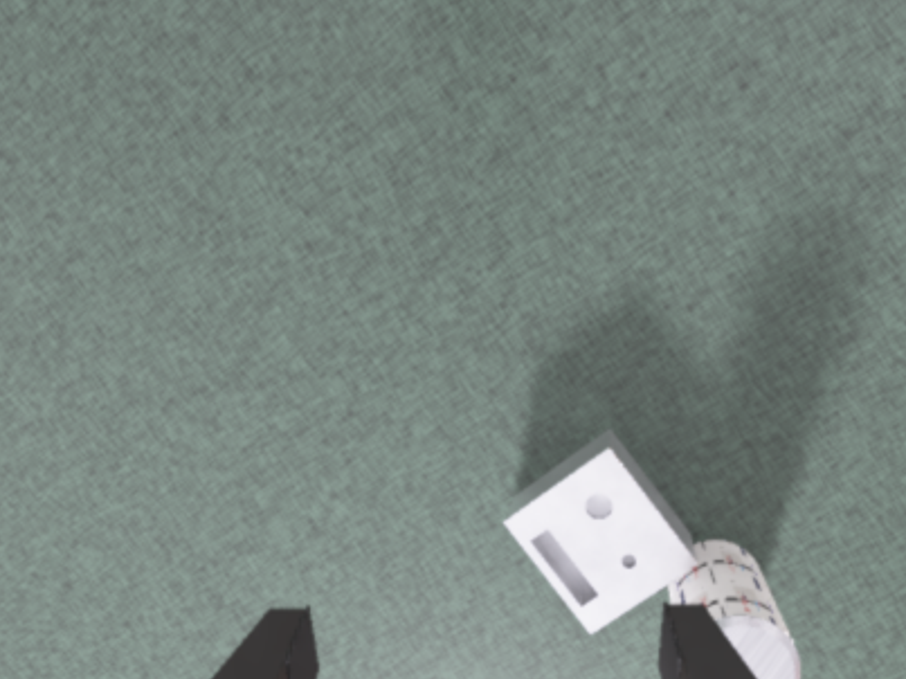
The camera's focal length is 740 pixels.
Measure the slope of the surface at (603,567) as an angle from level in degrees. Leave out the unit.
0
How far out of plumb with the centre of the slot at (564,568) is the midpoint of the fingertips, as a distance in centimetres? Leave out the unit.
13.1
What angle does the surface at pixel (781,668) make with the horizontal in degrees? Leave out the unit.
1
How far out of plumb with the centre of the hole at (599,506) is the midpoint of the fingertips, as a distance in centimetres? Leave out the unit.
8.8
